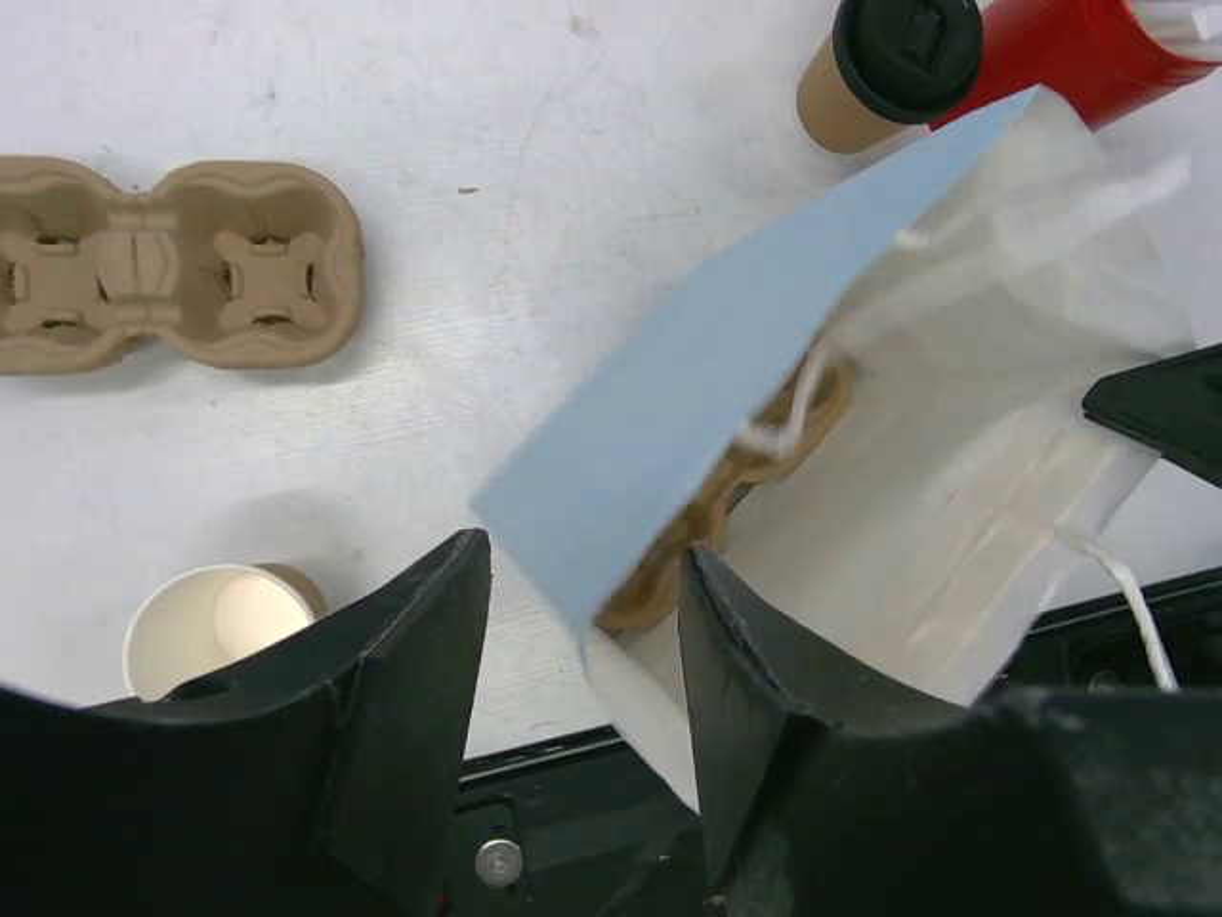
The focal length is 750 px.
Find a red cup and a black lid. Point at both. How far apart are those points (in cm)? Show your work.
Red cup: at (1089, 48), depth ≈ 39.8 cm
Black lid: at (905, 52), depth ≈ 40.4 cm
Difference across the image ≈ 9.6 cm
Depth difference = 40.4 - 39.8 = 0.6 cm
Straight-line distance = √(difference across the image² + depth difference²) = √(9.6² + 0.6²) = 9.6 cm
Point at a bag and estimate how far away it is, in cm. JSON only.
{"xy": [1054, 272], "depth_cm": 27.5}
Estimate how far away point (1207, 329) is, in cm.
56.4
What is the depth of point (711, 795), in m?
0.104
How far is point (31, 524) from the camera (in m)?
0.416
